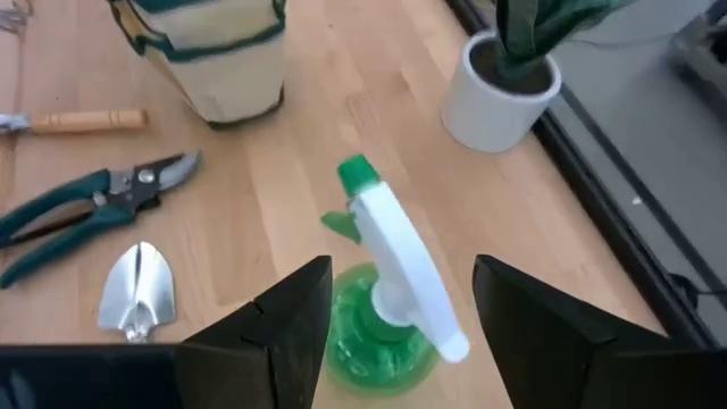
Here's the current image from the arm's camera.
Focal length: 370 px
[request] Which one, up or down in the camera frame, makes the tool point straight at the trowel @ 138,300?
[reply] Down
[request] Forward distance along the tool axis, fingertips to the green-and-white spray bottle? Measure in millimeters. No need to be exact.
[reply] 79 millimeters
[request] Tell me how much farther the gripper must advance to line up with the trowel @ 138,300. Measure in millimeters. No need to be exact.
[reply] 128 millimeters
[request] lateral offset of the trowel @ 138,300 from the gripper fingers? Measure in millimeters. No need to be exact.
[reply] 176 millimeters to the left
